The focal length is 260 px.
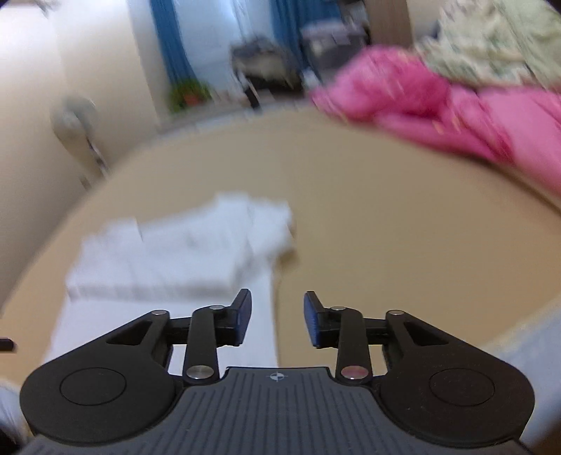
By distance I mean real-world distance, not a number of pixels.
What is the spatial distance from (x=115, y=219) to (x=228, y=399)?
2.811 feet

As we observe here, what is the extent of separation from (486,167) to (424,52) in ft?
1.889

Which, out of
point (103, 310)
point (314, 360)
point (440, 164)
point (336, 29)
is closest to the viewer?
point (314, 360)

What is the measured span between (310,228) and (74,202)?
220.7 cm

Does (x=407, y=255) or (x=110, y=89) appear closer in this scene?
(x=407, y=255)

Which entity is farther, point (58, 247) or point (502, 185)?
point (58, 247)

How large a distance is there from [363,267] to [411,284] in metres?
0.081

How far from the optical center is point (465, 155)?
2.083ft

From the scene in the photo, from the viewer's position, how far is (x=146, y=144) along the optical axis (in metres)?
1.980

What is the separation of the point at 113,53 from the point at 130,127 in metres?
0.736

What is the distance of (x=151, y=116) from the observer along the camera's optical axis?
73.13 inches

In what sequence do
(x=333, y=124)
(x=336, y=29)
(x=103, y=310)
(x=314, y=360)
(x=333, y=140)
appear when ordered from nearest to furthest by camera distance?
(x=314, y=360) < (x=103, y=310) < (x=333, y=140) < (x=333, y=124) < (x=336, y=29)

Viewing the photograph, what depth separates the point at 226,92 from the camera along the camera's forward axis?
6.965 feet

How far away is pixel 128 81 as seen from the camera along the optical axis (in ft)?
5.348

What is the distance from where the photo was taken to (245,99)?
1887mm

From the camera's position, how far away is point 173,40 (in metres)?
1.919

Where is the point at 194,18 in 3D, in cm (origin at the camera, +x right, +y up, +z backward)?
(-90.9, 222.8, -187.4)

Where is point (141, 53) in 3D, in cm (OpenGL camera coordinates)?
(-119.6, 154.3, -156.7)

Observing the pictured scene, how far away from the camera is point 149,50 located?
1.711 metres

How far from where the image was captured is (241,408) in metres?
0.047

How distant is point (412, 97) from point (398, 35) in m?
1.381

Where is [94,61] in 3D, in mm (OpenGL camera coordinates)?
(-1618, 1497, -1422)

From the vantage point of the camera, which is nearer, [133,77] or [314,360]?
[314,360]
